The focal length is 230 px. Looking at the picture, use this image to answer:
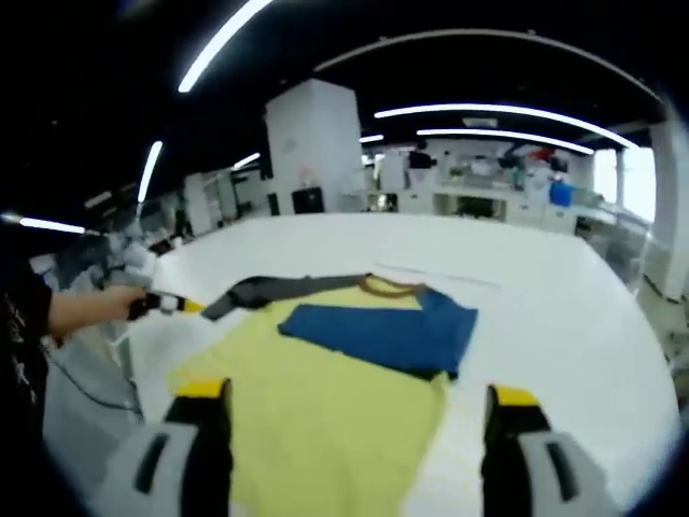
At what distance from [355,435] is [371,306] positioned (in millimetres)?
232

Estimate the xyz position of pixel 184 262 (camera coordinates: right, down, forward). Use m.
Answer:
(-0.845, -0.092, 0.893)

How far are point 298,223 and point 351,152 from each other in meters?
2.414

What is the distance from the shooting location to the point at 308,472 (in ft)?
0.482

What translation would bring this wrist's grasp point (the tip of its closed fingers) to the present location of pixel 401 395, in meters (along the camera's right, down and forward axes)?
(0.039, 0.070, 0.092)

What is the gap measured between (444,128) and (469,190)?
13.694ft

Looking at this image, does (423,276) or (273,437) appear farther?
(423,276)

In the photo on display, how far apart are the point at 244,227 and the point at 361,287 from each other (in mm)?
1302

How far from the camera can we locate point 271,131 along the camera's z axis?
8.745 feet

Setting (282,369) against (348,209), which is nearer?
(282,369)

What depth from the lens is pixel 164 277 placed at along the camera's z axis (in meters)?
0.729

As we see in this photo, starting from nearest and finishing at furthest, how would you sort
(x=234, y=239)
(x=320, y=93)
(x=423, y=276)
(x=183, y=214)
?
(x=423, y=276) → (x=234, y=239) → (x=320, y=93) → (x=183, y=214)

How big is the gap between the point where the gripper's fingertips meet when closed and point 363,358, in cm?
15.8

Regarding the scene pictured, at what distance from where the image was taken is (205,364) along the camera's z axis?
0.283 meters

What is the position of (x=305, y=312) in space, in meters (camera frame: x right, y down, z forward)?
(-0.087, 0.057, 0.388)

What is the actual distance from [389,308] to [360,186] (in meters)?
2.566

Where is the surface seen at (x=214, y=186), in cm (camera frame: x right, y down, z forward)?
(-369.4, -247.9, 478.3)

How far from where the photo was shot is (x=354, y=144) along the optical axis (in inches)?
119.30

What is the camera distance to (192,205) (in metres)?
4.402

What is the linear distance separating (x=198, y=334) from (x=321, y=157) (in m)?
2.762

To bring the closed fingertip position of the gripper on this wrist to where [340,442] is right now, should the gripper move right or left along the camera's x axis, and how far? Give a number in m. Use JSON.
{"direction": "left", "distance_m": 0.025}

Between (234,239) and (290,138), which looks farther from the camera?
(290,138)

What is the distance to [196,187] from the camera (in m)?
4.383

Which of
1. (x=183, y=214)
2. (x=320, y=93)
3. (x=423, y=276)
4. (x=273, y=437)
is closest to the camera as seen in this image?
(x=273, y=437)

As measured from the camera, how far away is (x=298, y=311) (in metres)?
0.394

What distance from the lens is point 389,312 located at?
362 mm

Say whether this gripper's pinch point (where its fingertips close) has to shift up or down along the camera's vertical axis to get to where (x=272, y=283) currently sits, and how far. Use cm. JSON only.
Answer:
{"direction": "up", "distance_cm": 4.8}
